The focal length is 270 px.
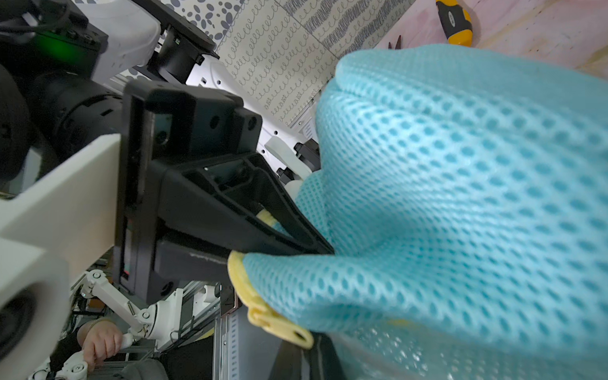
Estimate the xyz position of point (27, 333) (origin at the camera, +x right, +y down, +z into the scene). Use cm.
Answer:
(-7.3, 3.5, 6.9)

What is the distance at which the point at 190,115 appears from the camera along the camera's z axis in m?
0.12

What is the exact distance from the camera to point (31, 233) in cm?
7.6

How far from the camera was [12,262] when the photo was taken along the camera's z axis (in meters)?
0.06

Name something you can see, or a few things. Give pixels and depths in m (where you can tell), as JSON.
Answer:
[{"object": "yellow-handled screwdriver", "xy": [453, 19], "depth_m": 0.422}, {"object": "mesh", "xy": [501, 203]}]

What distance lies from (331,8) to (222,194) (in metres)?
0.58

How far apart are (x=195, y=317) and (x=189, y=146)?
82.2 centimetres

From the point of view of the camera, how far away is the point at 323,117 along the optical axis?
0.10 metres

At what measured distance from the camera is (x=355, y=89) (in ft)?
0.26

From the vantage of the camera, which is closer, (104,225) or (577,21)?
(104,225)

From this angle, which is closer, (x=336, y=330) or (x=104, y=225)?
(x=336, y=330)

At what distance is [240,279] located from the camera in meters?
0.10

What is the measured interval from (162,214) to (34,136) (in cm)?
9.2

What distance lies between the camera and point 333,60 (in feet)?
2.12

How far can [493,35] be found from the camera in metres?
0.39

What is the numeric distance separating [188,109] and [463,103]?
109mm

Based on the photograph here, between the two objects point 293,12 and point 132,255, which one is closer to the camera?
point 132,255

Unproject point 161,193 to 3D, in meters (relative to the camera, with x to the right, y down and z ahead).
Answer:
(-0.060, 0.001, 0.111)
